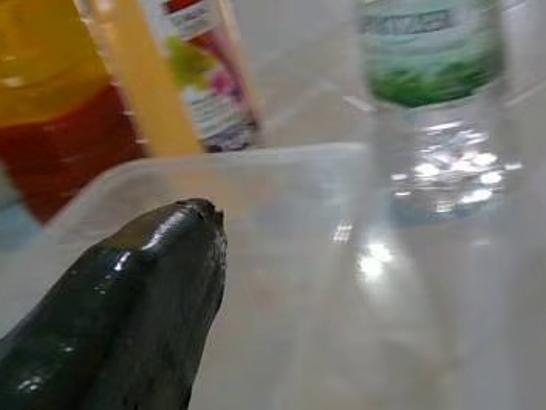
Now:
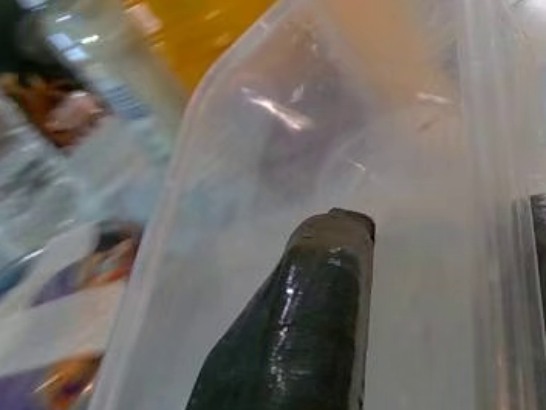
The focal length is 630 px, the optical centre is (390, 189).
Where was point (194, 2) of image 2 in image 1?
out of view
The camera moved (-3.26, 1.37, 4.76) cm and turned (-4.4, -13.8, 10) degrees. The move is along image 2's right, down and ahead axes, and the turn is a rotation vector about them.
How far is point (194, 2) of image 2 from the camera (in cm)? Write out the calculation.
In image 1: out of view, so can't triangulate
Depth by eye: about 23.1 cm
